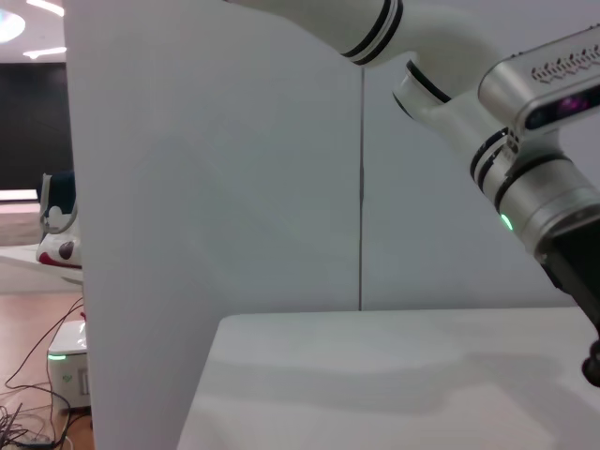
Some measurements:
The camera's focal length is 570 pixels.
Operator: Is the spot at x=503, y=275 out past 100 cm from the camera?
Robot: No
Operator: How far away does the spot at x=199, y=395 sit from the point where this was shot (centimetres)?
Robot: The depth is 53.2 cm.
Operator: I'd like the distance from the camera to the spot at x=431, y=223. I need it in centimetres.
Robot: 80.1 cm.
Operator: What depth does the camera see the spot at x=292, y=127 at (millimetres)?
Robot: It's 768 mm away.
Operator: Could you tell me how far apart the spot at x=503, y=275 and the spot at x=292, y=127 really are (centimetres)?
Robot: About 36.9 cm, straight-line.
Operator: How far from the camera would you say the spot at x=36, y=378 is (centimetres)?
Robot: 263.7 cm, roughly.
